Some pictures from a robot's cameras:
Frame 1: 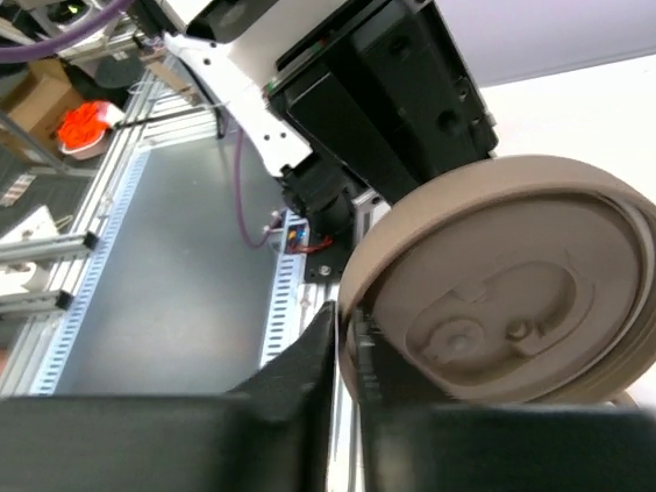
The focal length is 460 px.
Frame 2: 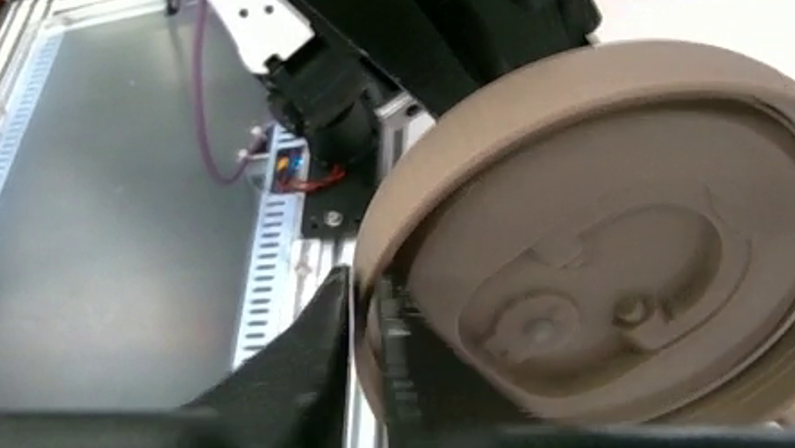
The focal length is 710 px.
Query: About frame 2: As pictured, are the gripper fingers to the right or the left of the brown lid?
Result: left
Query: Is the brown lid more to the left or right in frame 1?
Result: right
